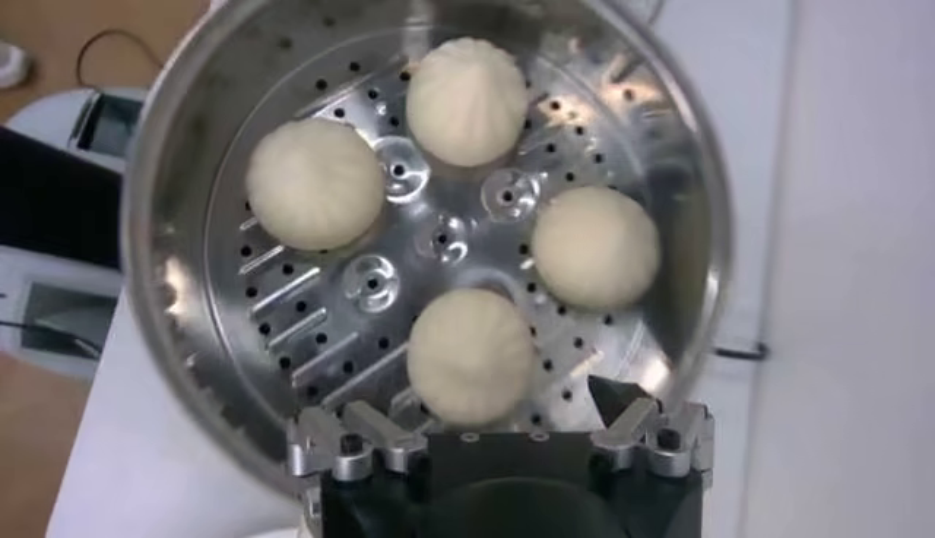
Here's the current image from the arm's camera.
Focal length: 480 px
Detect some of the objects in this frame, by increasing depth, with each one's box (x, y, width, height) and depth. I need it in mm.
white steamed bun: [408, 289, 127, 138]; 244 mm
white steamed bun: [245, 118, 139, 132]; 251 mm
white steamed bun: [532, 187, 128, 123]; 263 mm
white steamed bun: [406, 38, 121, 129]; 269 mm
silver metal steamer pot: [123, 0, 607, 493]; 283 mm

